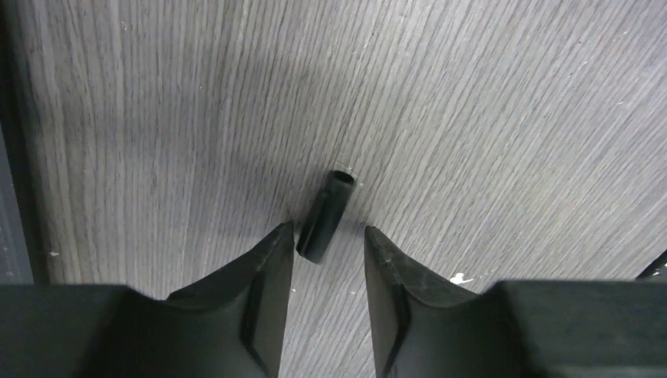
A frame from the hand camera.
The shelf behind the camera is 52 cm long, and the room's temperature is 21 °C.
To grasp the thing located at column 324, row 213, what opening width is needed? 1.3 centimeters
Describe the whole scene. A small black cylinder lies on a grey surface with a streaky wood-grain pattern. Two dark gripper fingers reach in from the bottom, spread apart near the cylinder. A dark edge of something runs along the left side of the photo.
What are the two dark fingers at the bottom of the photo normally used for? They are used to grasp and pick up objects.
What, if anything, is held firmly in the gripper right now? Nothing, the fingers are open
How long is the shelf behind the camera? 52 cm
